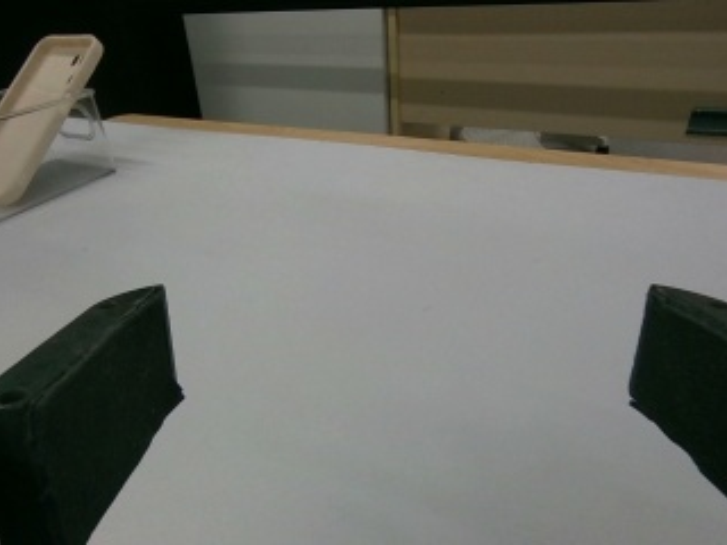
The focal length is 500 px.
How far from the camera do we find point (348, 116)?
161.5 cm

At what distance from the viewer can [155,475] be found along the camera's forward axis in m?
0.180

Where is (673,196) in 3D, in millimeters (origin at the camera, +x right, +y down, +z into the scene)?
(217, -53, 346)

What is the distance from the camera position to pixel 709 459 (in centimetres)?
8.1

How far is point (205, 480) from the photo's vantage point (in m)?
0.177

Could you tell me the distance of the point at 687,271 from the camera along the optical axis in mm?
270

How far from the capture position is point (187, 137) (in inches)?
21.07

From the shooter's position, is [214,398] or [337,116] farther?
[337,116]

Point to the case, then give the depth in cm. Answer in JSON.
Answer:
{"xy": [23, 121], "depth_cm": 38.1}

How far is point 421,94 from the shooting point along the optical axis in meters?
1.510

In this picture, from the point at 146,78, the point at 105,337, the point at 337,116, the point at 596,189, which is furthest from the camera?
the point at 337,116

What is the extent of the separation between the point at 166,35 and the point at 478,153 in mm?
1316

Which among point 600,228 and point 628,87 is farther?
point 628,87

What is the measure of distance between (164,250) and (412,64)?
1.326 meters

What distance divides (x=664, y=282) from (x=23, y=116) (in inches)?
18.17

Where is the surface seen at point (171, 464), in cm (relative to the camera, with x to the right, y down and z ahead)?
(-7.2, 7.2, 18.4)

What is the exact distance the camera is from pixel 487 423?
0.193m

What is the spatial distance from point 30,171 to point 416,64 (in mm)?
1275
